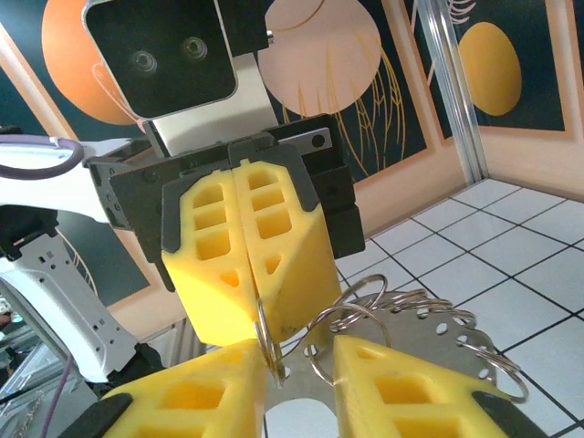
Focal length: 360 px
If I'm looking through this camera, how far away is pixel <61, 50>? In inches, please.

25 in

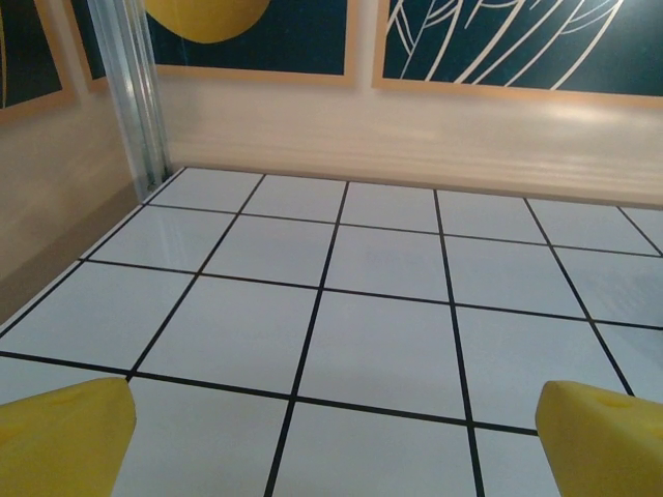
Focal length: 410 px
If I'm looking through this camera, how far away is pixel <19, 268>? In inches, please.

13 in

